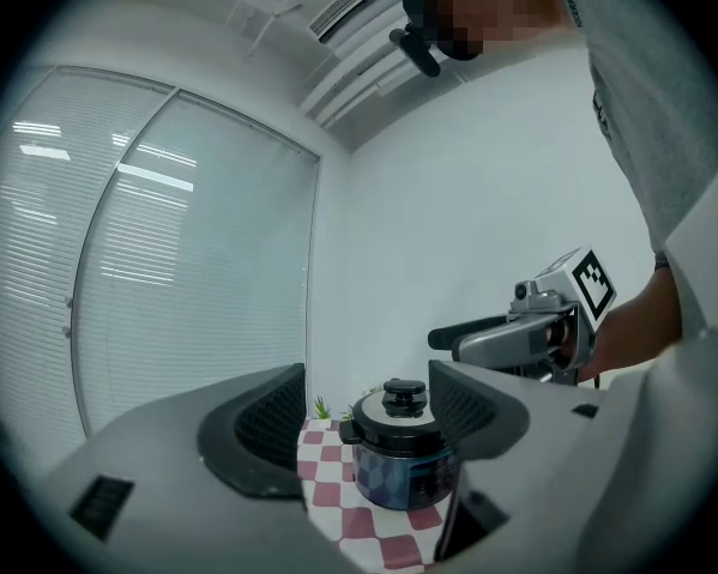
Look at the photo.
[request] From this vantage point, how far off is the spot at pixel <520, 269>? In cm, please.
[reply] About 52.7 centimeters
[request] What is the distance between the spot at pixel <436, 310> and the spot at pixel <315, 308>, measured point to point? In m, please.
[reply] About 0.619 meters
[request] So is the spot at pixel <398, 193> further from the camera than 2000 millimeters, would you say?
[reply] Nope
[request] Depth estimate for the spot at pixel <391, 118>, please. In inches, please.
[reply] About 43.0 inches
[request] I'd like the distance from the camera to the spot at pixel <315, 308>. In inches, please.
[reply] About 38.4 inches
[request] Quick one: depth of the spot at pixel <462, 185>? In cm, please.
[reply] About 70.9 centimeters
